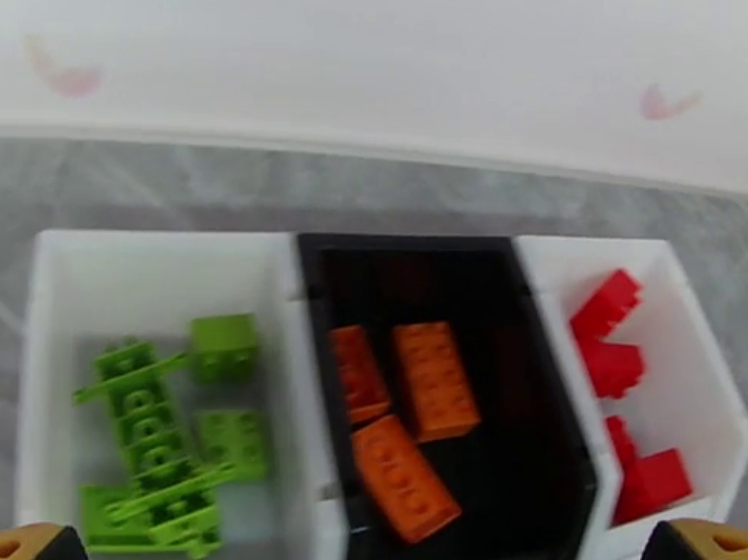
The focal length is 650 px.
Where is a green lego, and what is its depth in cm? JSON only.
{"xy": [223, 342], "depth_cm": 30.9}
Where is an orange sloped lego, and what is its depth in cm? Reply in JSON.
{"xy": [402, 482], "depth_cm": 31.1}
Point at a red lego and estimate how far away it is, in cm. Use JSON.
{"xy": [616, 297], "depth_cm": 35.9}
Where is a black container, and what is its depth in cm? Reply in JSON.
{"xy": [522, 482], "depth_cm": 30.7}
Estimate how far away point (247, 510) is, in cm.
29.0
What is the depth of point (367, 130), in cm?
48.3
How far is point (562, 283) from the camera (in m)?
0.37
